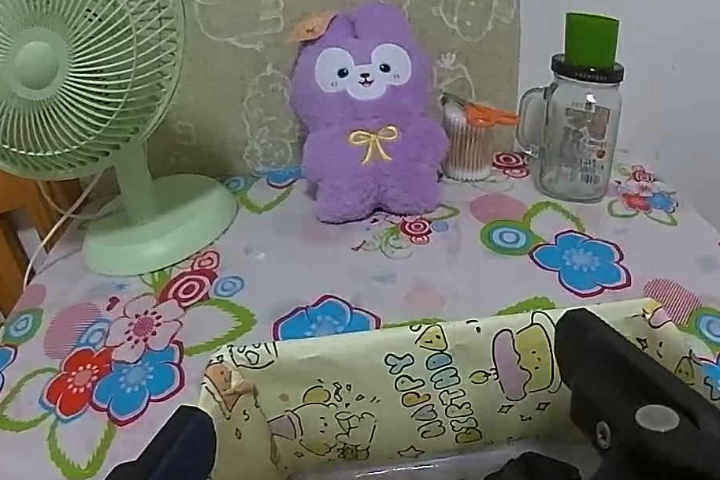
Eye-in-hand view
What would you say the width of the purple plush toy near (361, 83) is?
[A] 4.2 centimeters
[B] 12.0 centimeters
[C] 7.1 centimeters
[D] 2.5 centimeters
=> B
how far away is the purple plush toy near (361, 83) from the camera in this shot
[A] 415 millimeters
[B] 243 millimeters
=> A
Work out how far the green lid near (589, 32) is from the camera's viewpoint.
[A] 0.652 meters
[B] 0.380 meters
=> B
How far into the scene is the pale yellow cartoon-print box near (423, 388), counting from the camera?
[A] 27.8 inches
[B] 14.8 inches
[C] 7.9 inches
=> C
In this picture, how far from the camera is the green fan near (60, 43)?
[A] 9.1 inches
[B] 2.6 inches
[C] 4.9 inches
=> A
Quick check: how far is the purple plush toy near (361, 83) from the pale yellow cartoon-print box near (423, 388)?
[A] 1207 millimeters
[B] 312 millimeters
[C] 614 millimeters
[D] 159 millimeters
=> B
